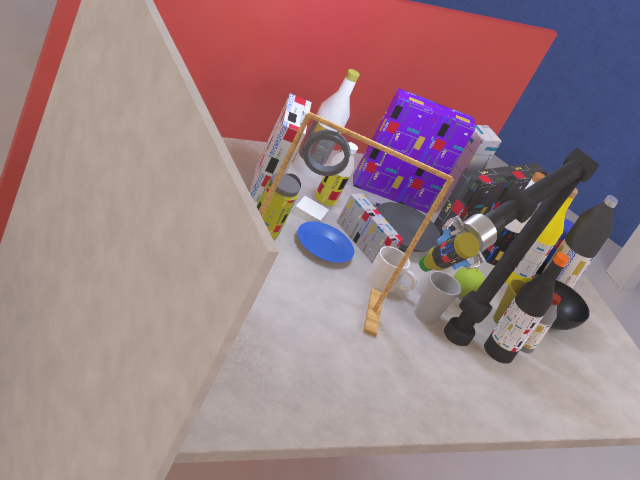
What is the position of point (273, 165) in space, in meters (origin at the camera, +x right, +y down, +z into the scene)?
(-0.109, -0.174, 2.851)

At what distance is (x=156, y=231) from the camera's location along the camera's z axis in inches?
88.87

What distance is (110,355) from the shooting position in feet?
7.90

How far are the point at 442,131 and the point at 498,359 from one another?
608 mm

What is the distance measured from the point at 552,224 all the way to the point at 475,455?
1.06 m

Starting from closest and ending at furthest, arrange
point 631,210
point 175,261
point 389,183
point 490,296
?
point 175,261 → point 490,296 → point 389,183 → point 631,210

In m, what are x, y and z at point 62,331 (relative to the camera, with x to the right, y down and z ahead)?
(-0.559, 0.199, 2.645)

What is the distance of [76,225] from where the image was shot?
261.2cm

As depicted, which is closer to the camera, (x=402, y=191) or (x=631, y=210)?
(x=402, y=191)

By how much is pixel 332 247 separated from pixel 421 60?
71.5cm

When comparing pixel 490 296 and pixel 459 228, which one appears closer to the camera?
pixel 459 228

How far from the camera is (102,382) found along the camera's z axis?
2.44m

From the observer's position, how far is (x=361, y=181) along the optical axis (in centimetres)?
313.7

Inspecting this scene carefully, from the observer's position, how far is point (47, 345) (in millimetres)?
2720

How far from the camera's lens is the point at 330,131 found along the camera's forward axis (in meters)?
2.51

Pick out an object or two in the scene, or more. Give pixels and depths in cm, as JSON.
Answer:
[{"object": "plate", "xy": [325, 242], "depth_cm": 288.8}, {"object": "cup", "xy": [436, 296], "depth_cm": 275.1}]

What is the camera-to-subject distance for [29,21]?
15.390ft

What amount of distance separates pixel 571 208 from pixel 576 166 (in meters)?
2.78
